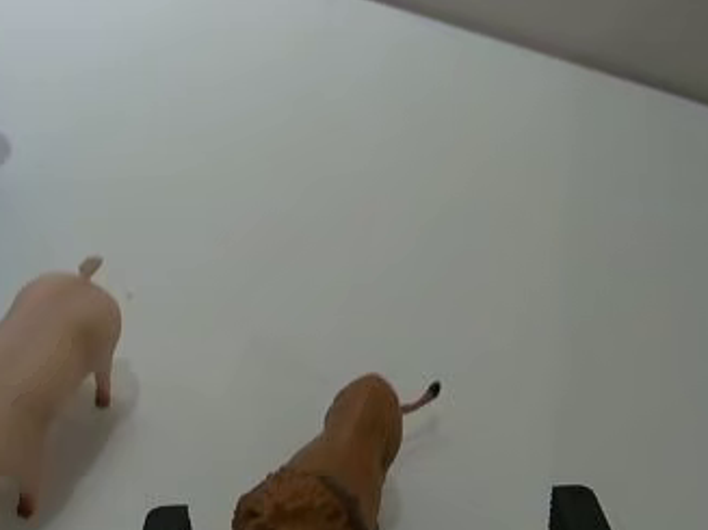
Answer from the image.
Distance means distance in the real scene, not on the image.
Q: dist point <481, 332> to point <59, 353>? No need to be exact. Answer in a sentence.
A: The real-world distance between point <481, 332> and point <59, 353> is approximately 165 millimeters.
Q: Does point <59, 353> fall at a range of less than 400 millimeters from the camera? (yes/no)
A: Yes.
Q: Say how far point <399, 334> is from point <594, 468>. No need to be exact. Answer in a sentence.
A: The 3D distance between point <399, 334> and point <594, 468> comes to 85 millimeters.
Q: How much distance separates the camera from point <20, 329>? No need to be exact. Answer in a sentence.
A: Seen from the camera, point <20, 329> lies at a depth of 234 millimeters.
